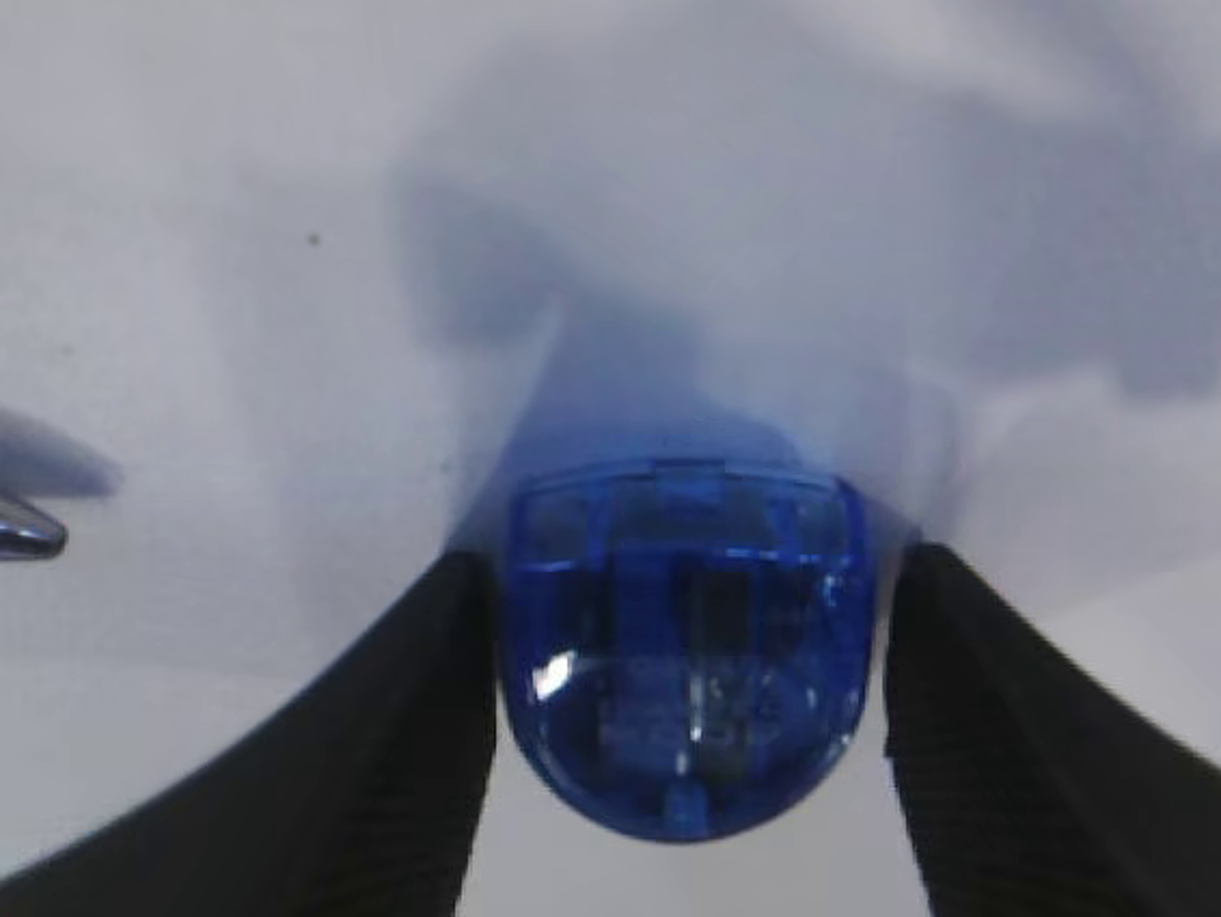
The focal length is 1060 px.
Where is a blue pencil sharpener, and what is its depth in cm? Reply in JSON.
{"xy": [687, 641], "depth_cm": 10.1}
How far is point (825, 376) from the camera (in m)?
0.108
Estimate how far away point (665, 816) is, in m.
0.108
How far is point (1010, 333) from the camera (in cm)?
10.7
